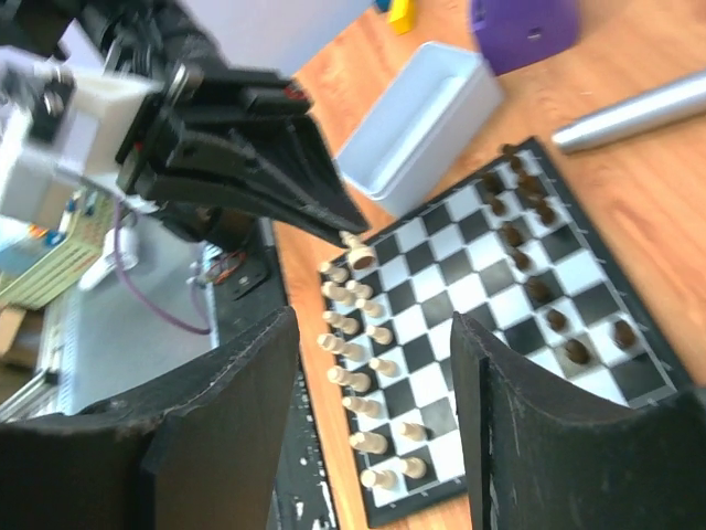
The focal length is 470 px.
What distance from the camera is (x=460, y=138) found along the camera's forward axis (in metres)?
0.514

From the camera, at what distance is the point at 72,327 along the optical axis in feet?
3.052

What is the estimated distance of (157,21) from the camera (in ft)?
0.836

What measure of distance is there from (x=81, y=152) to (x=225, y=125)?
0.070m

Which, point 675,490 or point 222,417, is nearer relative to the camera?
point 675,490

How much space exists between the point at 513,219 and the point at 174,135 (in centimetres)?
31.6

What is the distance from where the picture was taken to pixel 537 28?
0.481 metres

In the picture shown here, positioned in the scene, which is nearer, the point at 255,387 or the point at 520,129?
the point at 255,387

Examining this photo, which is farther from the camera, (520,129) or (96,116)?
(520,129)

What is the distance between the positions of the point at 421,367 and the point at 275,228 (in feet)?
1.098

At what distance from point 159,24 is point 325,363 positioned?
0.367 m

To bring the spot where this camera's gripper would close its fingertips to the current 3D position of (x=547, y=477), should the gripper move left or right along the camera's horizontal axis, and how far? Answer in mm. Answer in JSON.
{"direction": "right", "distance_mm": 16}

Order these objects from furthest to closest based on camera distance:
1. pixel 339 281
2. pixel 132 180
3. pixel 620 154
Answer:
pixel 339 281
pixel 620 154
pixel 132 180

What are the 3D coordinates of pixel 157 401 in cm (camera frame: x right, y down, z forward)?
(-3.1, 2.2, 7.8)

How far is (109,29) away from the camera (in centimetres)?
25.7

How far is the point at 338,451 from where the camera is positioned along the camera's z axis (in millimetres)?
475

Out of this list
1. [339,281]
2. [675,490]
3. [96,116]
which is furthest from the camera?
[339,281]

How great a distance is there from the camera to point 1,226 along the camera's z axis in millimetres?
997

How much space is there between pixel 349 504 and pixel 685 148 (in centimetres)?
43.7

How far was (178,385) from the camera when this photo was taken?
3.48 inches

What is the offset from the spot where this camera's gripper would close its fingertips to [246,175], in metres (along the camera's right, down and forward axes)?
(-0.062, -0.065, 0.105)

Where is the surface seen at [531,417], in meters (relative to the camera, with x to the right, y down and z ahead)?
(0.024, 0.021, 0.062)

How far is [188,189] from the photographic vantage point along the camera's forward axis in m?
0.253

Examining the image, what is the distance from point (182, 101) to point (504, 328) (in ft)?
0.994

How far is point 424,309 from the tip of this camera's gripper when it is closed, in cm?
31.5

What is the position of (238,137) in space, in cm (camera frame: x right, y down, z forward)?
(-5.9, -6.7, 25.2)

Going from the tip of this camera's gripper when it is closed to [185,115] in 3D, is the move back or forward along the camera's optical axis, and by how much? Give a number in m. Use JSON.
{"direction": "forward", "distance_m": 0.075}
